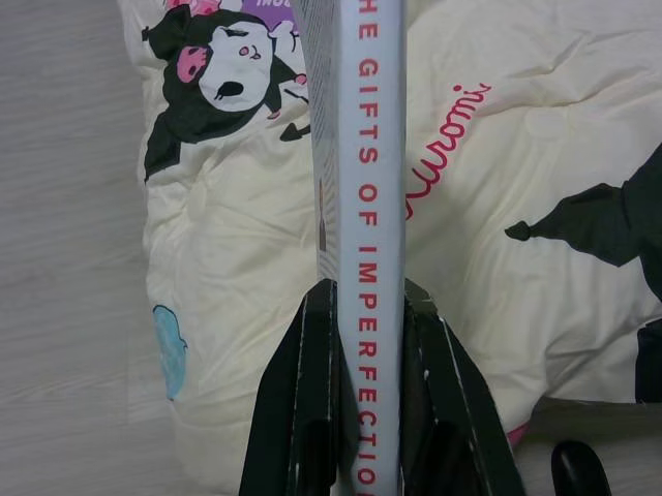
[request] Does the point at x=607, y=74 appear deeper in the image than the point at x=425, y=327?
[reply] Yes
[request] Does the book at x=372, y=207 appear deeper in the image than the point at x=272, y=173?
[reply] No
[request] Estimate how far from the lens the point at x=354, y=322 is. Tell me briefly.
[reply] Around 7.6cm.
